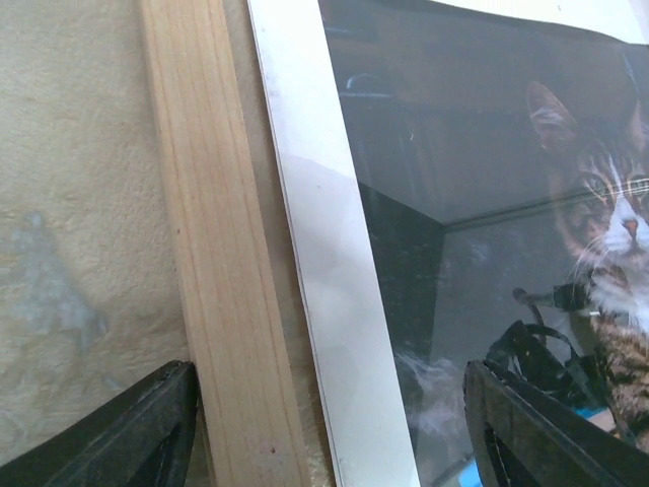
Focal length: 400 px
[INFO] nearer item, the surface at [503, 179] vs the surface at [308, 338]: the surface at [308, 338]
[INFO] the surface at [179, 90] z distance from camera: 10.3 cm
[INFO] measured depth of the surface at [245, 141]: 10.5 cm
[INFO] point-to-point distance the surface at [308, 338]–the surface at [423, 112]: 9.7 cm
